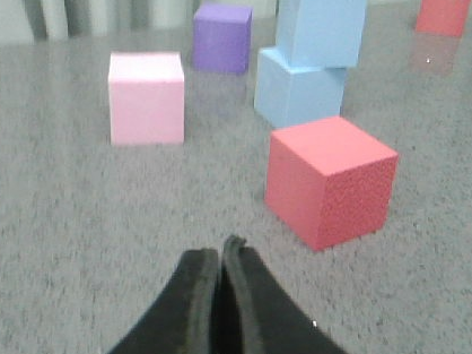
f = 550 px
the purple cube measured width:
6cm
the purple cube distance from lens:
60cm
